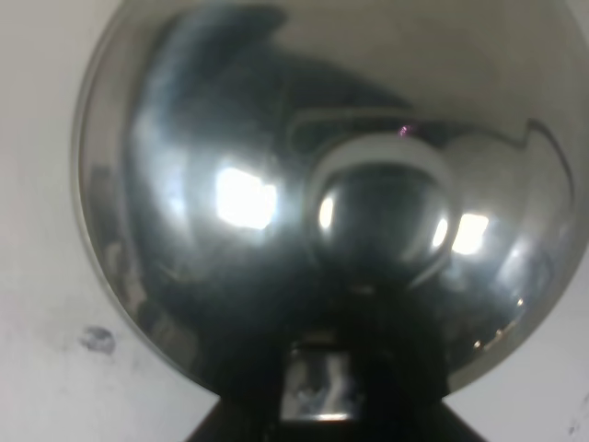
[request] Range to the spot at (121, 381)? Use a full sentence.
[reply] Judging by eye, the spot at (121, 381) is 20.0 cm from the camera.
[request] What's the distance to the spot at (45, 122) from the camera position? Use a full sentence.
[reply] The spot at (45, 122) lies at roughly 19.9 cm from the camera.
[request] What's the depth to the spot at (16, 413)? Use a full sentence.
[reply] Measured from the camera, the spot at (16, 413) is 19.8 cm away.
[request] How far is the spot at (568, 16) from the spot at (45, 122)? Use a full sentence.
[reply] The estimated distance from the spot at (45, 122) to the spot at (568, 16) is 19.0 cm.
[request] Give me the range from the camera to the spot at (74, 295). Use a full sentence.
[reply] The camera sees the spot at (74, 295) at a depth of 19.9 cm.
